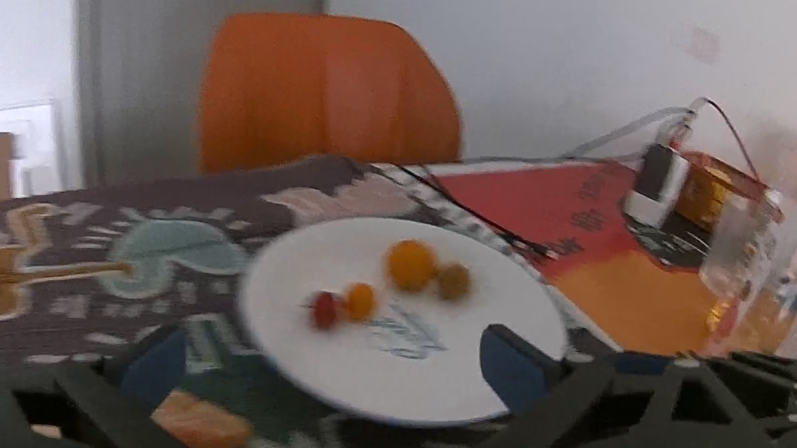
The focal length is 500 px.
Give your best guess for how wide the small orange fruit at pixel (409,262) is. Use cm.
~3.7 cm
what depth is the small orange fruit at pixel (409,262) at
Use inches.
~13.9 in
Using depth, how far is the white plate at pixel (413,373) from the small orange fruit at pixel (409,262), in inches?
~3.5 in
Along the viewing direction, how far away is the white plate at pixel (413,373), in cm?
~29.0 cm
